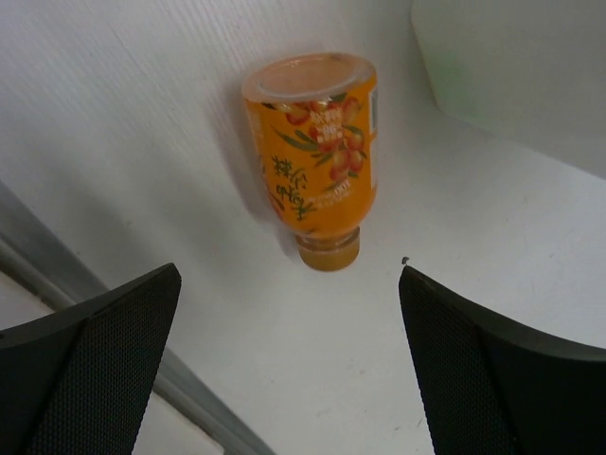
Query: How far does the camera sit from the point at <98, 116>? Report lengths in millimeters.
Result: Approximately 187 mm
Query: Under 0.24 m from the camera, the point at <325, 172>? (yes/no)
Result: Yes
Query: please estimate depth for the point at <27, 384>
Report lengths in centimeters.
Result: Approximately 7.1 cm
